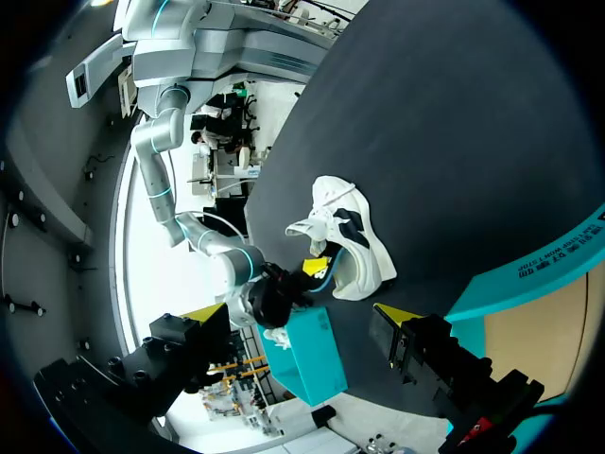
The real-world distance between the shoe near [350, 236] and the point at [383, 76] is approximately 0.3 m.
The z-distance from the camera to the shoe near [350, 236] is 0.3 m.
The picture puts the point at [253, 342] at a depth of 2.9 m.
